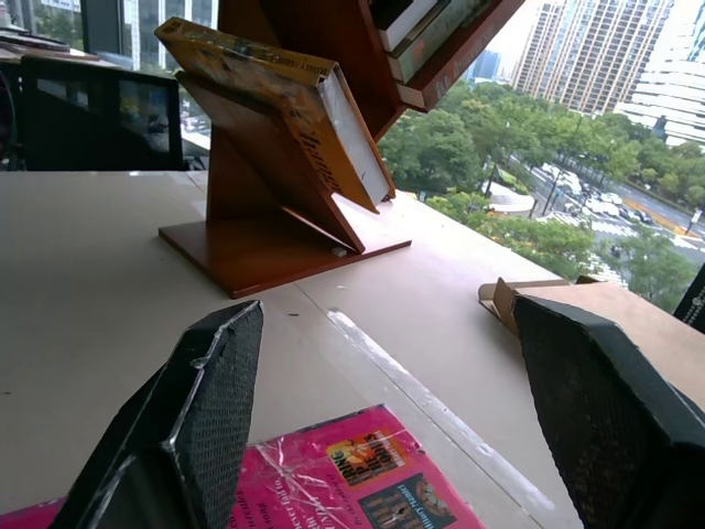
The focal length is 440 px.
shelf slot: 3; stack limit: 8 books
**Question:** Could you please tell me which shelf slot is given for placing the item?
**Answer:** The shelf slot given is 3.

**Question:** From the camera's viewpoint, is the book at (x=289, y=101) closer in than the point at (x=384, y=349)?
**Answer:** Yes.

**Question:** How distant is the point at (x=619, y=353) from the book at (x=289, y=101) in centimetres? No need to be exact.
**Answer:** That's roughly 31cm.

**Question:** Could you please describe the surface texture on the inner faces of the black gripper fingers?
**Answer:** A fine, bumpy grid texture

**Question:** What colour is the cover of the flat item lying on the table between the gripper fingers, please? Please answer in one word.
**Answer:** Pink

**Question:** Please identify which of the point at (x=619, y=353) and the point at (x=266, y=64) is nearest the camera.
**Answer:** The point at (x=619, y=353).

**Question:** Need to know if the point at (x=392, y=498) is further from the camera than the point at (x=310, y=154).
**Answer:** No.

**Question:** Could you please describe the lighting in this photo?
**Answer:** Daylight comes in through the windows, leaving the view outside bright and somewhat washed out.

